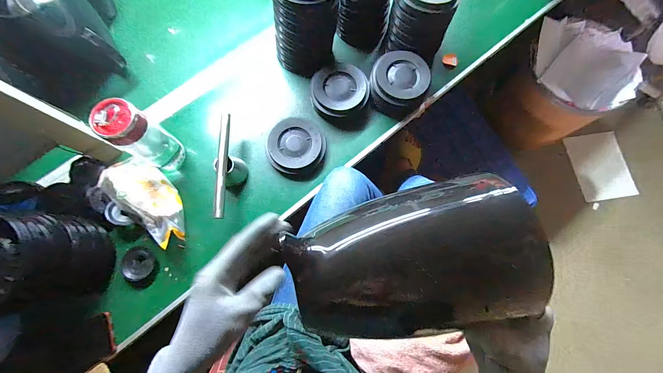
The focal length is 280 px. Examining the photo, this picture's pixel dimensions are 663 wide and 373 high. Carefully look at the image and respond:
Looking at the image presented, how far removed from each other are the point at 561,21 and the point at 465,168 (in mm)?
706

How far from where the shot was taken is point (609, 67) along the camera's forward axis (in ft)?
3.612

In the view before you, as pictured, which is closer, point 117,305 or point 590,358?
point 117,305

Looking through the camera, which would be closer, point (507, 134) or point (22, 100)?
point (22, 100)

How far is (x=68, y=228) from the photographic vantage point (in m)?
0.466

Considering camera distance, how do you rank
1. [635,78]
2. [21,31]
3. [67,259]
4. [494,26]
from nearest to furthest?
[67,259] < [21,31] < [494,26] < [635,78]

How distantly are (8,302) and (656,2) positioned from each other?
6.491 ft

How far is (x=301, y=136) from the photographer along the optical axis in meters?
0.586

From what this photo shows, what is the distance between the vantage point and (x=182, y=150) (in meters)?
0.586

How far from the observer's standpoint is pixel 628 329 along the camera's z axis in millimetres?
1210

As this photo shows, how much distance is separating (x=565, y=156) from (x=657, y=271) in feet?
2.045

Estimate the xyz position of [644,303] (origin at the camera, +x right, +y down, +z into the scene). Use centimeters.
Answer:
(135.3, 50.4, 122.1)

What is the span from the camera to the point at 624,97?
1.035 m

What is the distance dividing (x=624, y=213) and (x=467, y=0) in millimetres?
1330

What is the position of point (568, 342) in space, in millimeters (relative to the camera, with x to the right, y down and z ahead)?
(1043, 688, 1245)

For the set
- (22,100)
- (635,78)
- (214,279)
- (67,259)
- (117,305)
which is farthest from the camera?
(635,78)

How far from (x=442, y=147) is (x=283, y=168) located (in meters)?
0.665

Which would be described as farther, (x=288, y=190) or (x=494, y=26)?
(x=494, y=26)

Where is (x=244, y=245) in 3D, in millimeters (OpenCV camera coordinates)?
(-91, 62, 296)

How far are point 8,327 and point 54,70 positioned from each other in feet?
1.962

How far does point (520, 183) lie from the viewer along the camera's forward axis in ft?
3.452

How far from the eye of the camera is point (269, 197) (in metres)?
0.597

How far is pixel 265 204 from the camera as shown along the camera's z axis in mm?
593
